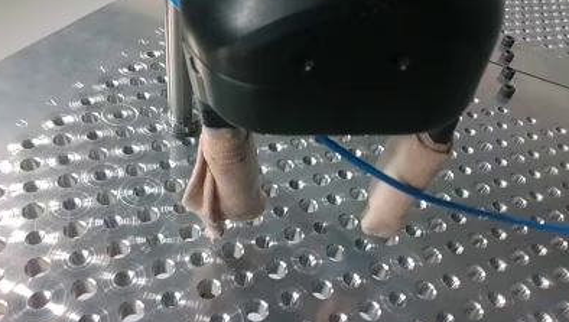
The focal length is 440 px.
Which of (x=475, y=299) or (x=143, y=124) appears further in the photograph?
(x=143, y=124)

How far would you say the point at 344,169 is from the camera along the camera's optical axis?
0.231 metres

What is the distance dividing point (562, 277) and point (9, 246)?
9.30 inches

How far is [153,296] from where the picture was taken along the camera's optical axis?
163mm

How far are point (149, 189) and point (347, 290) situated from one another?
0.324 feet

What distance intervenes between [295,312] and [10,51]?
0.741 feet

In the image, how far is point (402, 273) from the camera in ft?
0.614

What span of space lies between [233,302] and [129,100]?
135 mm

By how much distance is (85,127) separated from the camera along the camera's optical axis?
22.4cm

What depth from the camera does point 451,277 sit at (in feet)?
0.623

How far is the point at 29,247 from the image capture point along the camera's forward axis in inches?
6.69

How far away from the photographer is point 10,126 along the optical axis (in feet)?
0.709

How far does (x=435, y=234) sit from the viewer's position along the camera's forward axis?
0.206 metres

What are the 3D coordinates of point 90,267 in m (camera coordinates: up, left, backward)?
(-0.041, 0.074, -0.168)

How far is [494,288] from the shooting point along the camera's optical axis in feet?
0.619

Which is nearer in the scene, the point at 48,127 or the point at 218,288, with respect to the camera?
the point at 218,288

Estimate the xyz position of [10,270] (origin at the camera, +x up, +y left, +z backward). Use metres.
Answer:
(-0.040, 0.100, -0.162)

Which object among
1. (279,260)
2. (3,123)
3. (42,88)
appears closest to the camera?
(279,260)

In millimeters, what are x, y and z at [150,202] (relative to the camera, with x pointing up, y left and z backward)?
(-19, 59, -195)

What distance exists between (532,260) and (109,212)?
0.635 ft

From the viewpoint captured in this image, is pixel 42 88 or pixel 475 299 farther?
pixel 42 88

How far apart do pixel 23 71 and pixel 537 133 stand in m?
0.314

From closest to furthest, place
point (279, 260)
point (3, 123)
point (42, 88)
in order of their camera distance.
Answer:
point (279, 260) → point (3, 123) → point (42, 88)
